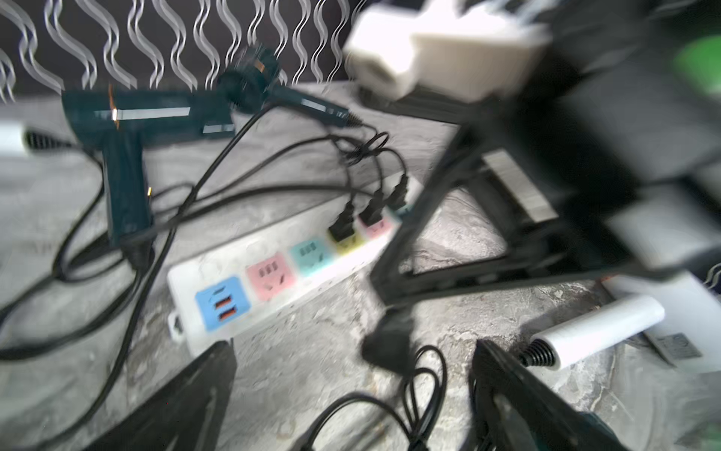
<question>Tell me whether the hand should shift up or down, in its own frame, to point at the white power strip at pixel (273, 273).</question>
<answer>down</answer>
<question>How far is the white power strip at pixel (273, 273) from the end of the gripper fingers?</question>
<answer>~156 mm</answer>
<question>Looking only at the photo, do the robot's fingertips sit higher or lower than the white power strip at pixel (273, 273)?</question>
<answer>lower</answer>
